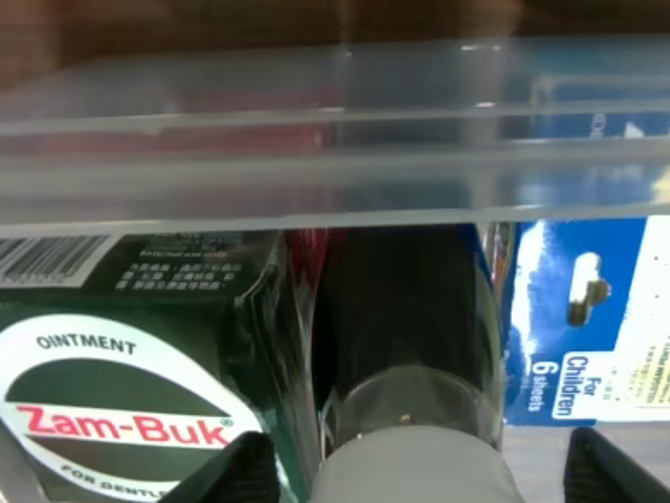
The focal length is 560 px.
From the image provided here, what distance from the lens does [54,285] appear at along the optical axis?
0.100 meters

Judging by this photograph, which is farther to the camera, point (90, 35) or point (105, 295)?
point (90, 35)

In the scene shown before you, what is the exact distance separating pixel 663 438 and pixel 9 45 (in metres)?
0.242

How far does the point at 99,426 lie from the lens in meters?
0.112

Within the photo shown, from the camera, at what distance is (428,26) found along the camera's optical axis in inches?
5.21

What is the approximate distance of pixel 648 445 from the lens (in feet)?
0.654

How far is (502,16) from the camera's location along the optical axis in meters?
0.129

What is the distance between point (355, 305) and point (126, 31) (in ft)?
0.310

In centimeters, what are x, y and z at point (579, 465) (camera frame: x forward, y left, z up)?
(7.6, -3.5, -3.1)

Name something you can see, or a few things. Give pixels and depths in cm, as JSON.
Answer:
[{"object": "green box", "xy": [109, 400], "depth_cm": 10.7}, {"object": "dark bottle", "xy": [402, 336], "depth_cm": 8.6}]

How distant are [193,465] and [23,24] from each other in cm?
11.2

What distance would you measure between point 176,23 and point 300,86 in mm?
33

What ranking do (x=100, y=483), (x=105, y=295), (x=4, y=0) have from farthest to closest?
(x=4, y=0)
(x=100, y=483)
(x=105, y=295)

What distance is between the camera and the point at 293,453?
0.110 m

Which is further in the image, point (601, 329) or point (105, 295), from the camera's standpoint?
point (601, 329)

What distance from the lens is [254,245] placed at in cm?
10.3

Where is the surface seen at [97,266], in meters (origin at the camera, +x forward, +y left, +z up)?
(0.102, 0.040, -0.003)

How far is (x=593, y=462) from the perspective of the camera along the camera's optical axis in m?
0.073
